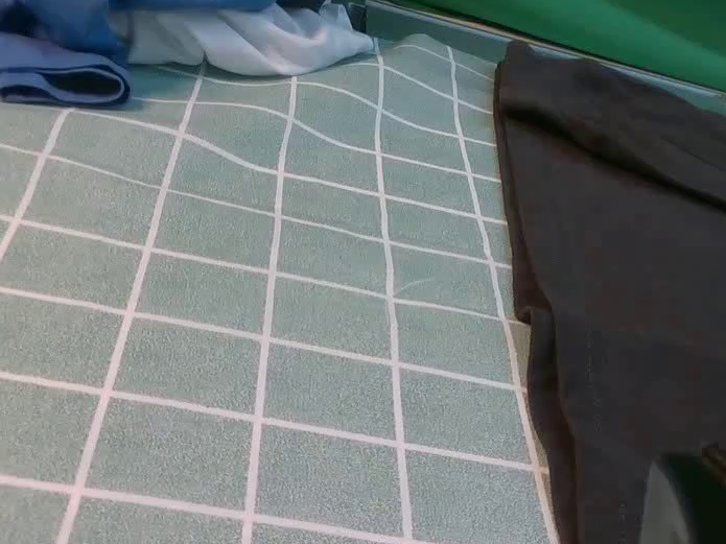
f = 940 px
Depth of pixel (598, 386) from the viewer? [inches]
The depth is 14.4 in.
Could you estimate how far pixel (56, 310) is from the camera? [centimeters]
The depth is 32.5 cm.
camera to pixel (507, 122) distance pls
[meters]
Maybe 0.537 m.
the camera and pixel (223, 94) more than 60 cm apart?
no
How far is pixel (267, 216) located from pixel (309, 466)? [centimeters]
13.9 cm or so.
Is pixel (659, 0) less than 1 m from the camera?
yes
